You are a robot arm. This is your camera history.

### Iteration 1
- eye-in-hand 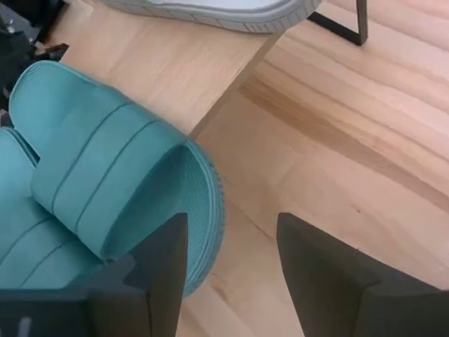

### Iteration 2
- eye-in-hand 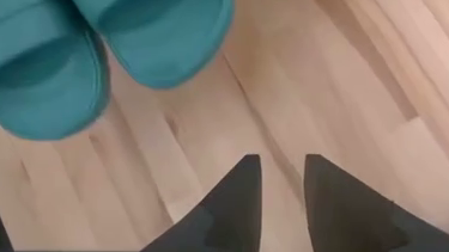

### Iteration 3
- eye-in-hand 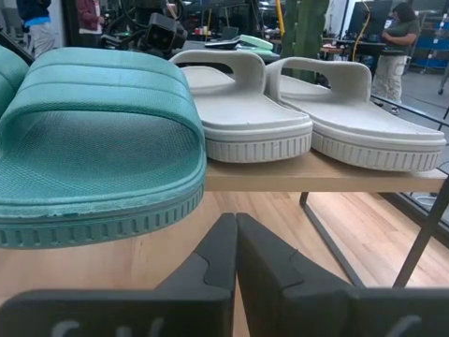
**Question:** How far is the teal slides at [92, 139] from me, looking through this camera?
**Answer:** Around 14.9 centimeters.

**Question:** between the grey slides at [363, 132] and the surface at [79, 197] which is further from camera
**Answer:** The grey slides at [363, 132].

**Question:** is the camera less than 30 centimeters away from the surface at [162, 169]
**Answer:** Yes.

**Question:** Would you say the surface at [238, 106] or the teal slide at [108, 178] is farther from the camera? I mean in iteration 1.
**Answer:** The surface at [238, 106].

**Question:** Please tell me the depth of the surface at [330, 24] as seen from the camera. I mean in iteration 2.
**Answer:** Around 39.1 centimeters.

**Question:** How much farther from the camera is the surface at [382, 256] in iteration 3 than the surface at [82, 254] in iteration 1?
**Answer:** 15.2 centimeters.

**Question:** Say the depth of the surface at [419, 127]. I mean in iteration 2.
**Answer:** Around 36.7 centimeters.

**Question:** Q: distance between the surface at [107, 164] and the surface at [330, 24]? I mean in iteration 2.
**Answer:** Around 29.2 centimeters.

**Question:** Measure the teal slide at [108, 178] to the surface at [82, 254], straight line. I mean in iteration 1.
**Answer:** Around 6.2 centimeters.

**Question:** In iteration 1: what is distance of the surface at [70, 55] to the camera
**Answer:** Around 31.0 centimeters.

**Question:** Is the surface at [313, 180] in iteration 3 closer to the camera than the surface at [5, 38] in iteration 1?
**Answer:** Yes.

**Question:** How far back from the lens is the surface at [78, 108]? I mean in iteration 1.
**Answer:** Around 20.5 centimeters.

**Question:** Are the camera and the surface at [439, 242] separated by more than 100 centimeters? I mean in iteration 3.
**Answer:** No.

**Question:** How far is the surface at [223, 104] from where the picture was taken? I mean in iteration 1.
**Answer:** Around 23.8 centimeters.

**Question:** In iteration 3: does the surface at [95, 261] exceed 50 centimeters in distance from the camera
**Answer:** No.

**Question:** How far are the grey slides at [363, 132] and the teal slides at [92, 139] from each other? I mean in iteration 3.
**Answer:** Around 16.2 centimeters.

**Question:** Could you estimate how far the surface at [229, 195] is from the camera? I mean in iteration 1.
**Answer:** Around 36.9 centimeters.

